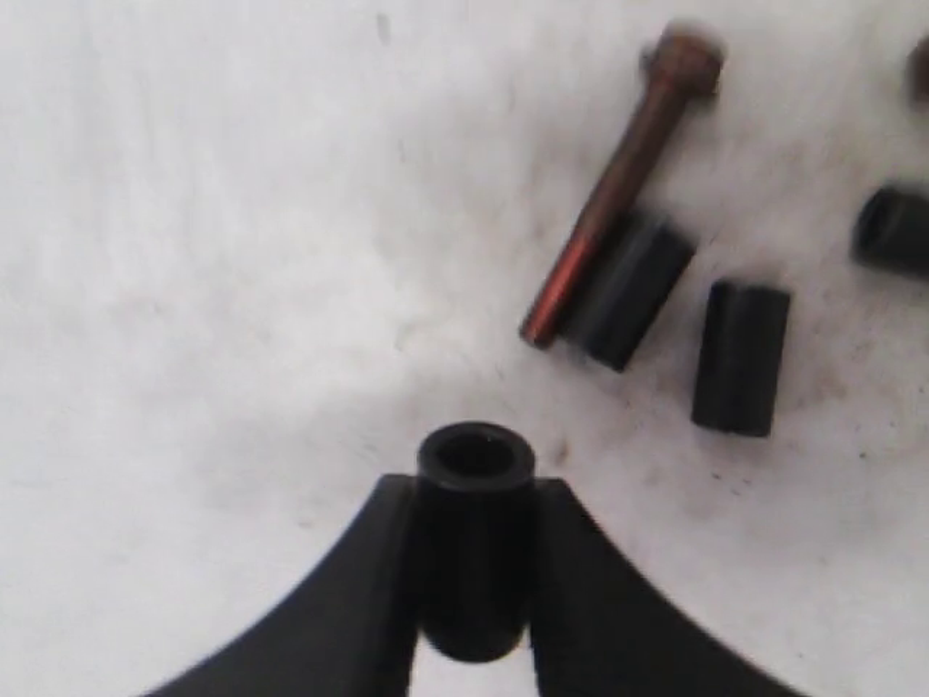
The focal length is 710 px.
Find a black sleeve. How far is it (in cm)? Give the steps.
Pixel: (475, 571)
Edges: (475, 423), (475, 662)
Size in the image = 662 - 423 = 239 px
True size: about 3.7 cm
Depth = focal length * true size / size in the image = 710 * 3.7 / 239 = 11.0 cm
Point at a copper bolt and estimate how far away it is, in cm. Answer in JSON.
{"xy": [619, 188], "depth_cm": 18.2}
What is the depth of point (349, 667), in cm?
6.4
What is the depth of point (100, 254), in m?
0.208
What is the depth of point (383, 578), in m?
0.082
